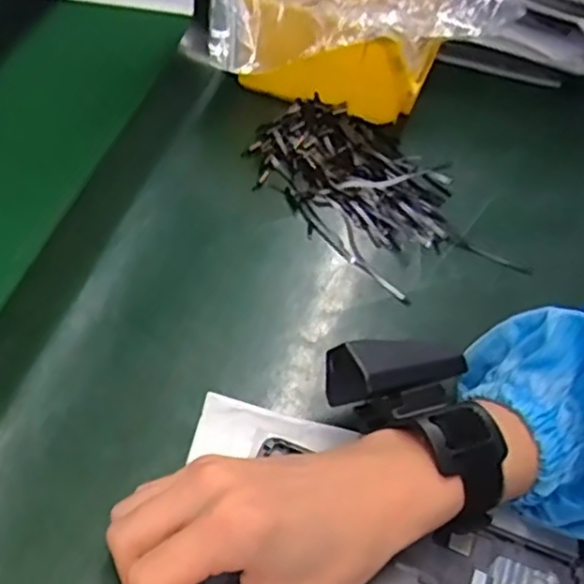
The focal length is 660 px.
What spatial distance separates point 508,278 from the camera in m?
0.472

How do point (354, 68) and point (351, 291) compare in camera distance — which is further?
point (354, 68)

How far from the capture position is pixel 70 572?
0.289m

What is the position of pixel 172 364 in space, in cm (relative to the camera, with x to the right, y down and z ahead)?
(-7.0, 4.2, 38.2)

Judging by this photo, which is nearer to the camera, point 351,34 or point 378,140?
point 351,34

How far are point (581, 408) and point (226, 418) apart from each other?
0.171 metres

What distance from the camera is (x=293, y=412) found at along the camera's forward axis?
372mm

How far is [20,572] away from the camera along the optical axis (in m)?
0.285

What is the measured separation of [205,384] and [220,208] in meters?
0.145

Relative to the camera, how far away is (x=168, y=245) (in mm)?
433

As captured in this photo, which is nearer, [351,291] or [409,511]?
[409,511]

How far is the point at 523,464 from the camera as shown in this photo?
1.043 ft

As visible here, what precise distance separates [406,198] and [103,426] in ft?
0.863

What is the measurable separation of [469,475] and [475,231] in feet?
0.708

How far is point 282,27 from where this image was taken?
0.479 metres

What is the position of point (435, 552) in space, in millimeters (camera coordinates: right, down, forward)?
(71, 131, 330)

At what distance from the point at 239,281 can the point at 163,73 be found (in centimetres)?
20.9

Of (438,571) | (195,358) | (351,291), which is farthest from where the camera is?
(351,291)

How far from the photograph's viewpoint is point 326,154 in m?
0.509

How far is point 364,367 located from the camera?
1.095 ft

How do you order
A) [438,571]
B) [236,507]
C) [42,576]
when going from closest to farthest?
[236,507] < [42,576] < [438,571]

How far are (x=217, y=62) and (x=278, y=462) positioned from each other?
0.280m

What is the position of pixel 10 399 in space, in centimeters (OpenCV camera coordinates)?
(-15.6, 5.9, 34.3)
